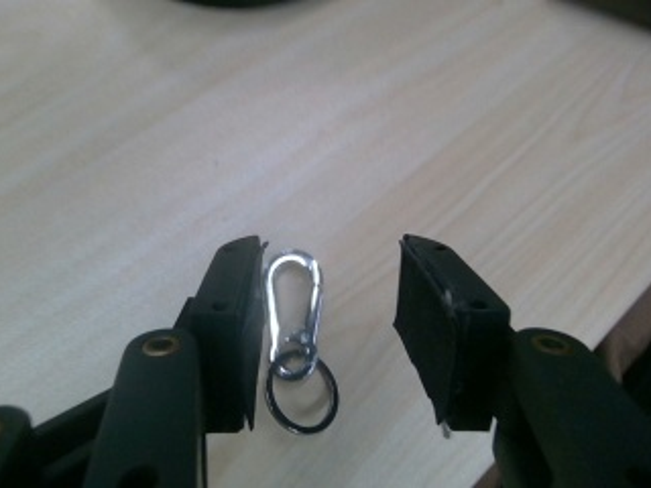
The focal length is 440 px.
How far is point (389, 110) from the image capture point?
205 mm

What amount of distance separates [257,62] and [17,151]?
0.346 feet

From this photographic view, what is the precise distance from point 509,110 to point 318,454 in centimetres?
17.9

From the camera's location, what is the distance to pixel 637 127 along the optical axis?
23.7cm

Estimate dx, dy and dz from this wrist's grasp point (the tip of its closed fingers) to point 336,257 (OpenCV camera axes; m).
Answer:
(0.004, -0.002, 0.068)

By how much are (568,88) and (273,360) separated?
7.88 inches

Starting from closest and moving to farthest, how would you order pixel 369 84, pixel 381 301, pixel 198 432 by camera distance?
1. pixel 198 432
2. pixel 381 301
3. pixel 369 84

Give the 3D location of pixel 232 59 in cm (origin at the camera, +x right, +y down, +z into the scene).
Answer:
(-4.1, -8.2, 19.2)

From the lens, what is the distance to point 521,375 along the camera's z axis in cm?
6.8

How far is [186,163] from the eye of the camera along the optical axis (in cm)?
17.6

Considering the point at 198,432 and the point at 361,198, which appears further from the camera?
the point at 361,198

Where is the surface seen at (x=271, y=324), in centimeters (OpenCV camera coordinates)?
(-2.1, 3.1, 16.8)

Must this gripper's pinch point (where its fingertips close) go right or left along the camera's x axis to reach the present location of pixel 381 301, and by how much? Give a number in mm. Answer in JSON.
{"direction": "right", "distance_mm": 22}

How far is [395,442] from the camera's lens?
0.556ft

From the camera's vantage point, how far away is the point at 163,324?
0.159 m

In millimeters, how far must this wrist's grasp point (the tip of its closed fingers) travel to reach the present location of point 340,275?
67

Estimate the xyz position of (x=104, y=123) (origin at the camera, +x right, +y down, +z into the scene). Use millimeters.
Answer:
(-90, -49, 172)

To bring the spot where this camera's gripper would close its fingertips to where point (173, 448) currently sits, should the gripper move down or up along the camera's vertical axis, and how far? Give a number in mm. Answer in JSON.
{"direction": "down", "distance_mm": 16}

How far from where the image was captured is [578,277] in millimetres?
206

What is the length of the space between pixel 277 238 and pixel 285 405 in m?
0.064

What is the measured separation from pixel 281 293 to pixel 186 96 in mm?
93

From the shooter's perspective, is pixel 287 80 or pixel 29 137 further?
pixel 287 80

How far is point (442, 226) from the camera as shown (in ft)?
0.645

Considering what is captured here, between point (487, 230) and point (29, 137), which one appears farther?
point (487, 230)

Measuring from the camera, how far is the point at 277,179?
0.184 meters

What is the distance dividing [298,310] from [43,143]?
4.70 inches

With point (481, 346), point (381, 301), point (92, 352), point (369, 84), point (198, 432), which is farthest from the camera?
point (369, 84)
